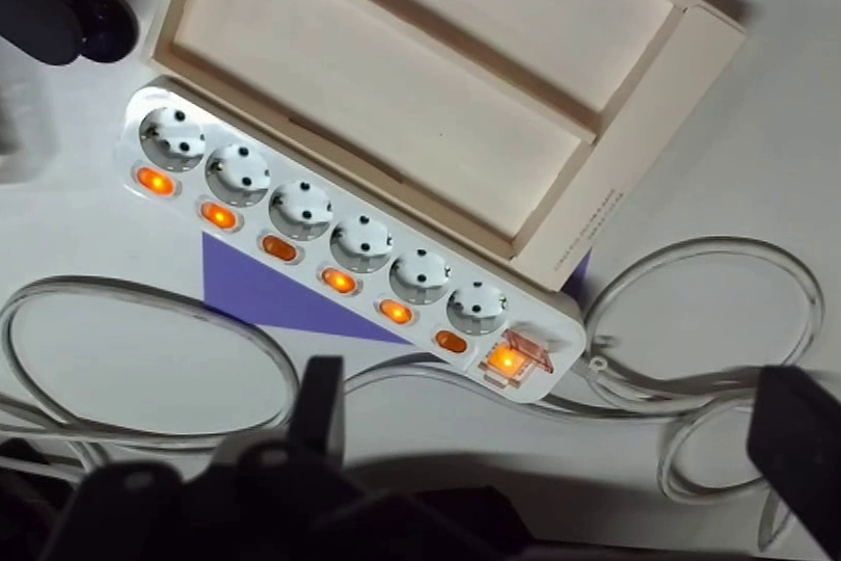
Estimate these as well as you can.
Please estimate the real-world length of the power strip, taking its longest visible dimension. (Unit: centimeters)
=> 31.3
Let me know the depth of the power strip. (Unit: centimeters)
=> 48.0
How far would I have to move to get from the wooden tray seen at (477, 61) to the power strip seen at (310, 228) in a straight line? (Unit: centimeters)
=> 14.3
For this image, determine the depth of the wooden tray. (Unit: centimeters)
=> 43.3
